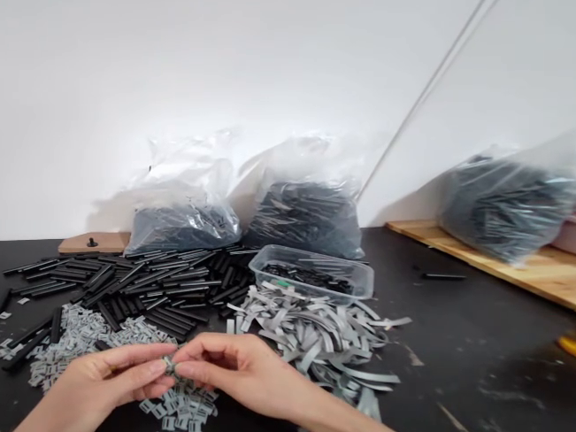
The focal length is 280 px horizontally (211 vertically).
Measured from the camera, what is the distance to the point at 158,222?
49.1cm

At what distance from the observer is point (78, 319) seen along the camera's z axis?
0.288 m

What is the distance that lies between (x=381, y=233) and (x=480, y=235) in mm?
188

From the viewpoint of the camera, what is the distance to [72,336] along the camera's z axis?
0.858 ft

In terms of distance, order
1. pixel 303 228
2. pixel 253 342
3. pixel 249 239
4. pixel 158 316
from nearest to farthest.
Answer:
pixel 253 342 → pixel 158 316 → pixel 303 228 → pixel 249 239

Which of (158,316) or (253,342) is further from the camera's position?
(158,316)

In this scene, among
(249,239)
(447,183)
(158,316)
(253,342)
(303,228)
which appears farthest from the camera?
(447,183)

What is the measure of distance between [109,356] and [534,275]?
2.484 ft

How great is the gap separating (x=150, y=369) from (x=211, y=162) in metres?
0.393

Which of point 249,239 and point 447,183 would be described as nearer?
point 249,239

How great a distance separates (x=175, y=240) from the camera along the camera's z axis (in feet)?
1.636

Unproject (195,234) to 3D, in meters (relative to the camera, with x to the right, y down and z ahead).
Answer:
(-0.170, 0.045, 0.509)

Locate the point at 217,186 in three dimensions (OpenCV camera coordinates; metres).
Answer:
(-0.128, -0.073, 0.518)

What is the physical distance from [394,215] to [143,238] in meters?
0.685

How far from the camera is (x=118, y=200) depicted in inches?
21.10

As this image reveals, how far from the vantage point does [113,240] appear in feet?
1.717

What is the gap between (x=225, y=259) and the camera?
0.503m

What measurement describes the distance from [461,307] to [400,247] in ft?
0.814

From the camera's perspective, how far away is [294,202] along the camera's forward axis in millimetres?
520

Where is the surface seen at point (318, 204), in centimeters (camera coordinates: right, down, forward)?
(4.3, -2.3, 52.4)

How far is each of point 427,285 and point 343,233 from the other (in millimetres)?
191

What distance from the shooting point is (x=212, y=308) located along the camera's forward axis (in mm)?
394
